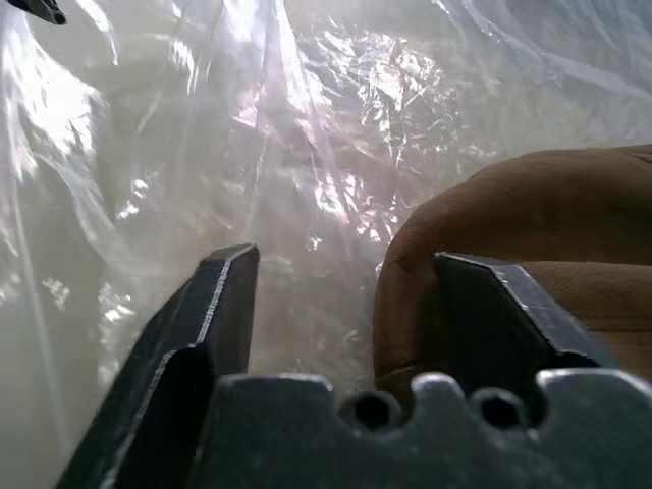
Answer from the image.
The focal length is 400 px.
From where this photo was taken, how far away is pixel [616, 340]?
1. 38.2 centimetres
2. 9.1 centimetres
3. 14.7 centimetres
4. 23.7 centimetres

2

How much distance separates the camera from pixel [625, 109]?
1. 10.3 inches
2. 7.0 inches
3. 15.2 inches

2

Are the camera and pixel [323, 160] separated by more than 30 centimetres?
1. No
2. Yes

1

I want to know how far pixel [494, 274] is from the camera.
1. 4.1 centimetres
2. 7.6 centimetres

2

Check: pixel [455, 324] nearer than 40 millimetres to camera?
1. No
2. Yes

1

